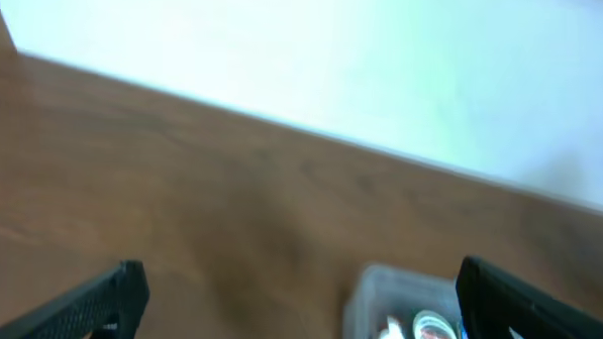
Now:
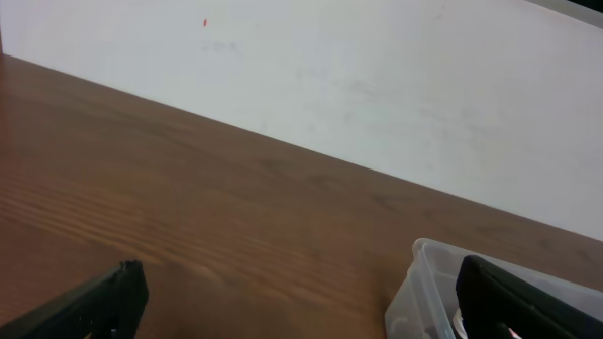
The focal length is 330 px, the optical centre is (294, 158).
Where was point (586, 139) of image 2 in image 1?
[590, 126]
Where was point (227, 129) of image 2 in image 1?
[226, 116]
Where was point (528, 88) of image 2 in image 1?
[531, 77]
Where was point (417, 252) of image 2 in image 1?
[363, 280]
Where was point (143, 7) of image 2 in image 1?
[131, 3]
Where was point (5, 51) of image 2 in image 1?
[17, 47]
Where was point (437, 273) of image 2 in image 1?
[385, 288]
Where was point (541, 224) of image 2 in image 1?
[533, 198]
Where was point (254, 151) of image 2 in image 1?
[249, 141]
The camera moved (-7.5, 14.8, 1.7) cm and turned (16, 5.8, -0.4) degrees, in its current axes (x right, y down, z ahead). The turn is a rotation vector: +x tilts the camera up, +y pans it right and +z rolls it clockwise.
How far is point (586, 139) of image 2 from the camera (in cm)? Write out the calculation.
In image 1: (590, 126)
Lens distortion: small
With the camera's turn undone = (590, 126) rotated by (-16, -5.8, 0.4) degrees = (538, 220)
Shift in y = 220 − 139 = 81 px
Pixels from centre = 220 − 158 = 62 px
Depth = (focal length × move down − pixels from centre × move ahead) / shift = (330 × 14.8 − 62 × 1.7) / 81 = (4884 − 105.4) / 81 = 4778.6 / 81 = 59.0 cm
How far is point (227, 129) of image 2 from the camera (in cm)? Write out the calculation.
In image 1: (226, 116)
Lens distortion: small
With the camera's turn undone = (226, 116) rotated by (-16, -5.8, 0.4) degrees = (190, 208)
Shift in y = 208 − 129 = 79 px
Pixels from centre = 208 − 158 = 50 px
Depth = (focal length × move down − pixels from centre × move ahead) / shift = (330 × 14.8 − 50 × 1.7) / 79 = (4884 − 85) / 79 = 4799 / 79 = 60.7 cm
